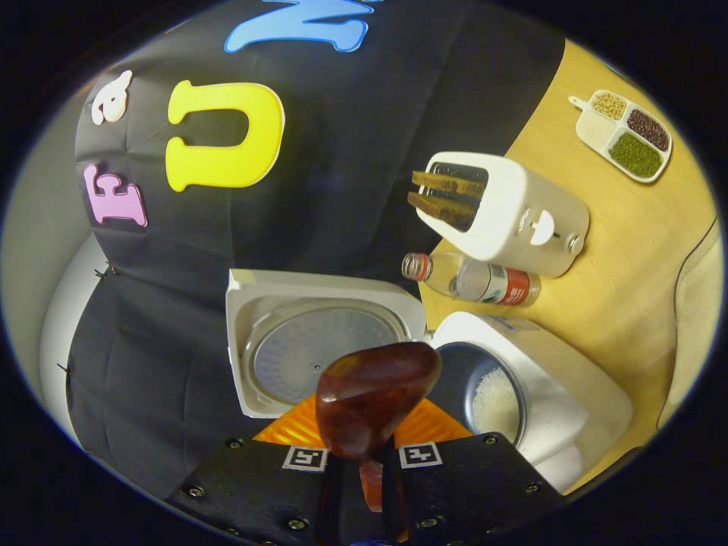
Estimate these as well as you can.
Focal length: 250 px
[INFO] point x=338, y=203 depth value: 53.0 cm
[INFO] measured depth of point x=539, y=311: 28.8 cm
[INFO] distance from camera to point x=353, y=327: 25.1 cm
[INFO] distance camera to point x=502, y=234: 20.4 cm
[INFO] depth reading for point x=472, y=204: 25.0 cm
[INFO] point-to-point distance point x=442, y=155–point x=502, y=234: 19.7 cm
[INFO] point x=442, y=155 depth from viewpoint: 31.8 cm
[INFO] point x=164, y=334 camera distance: 71.1 cm
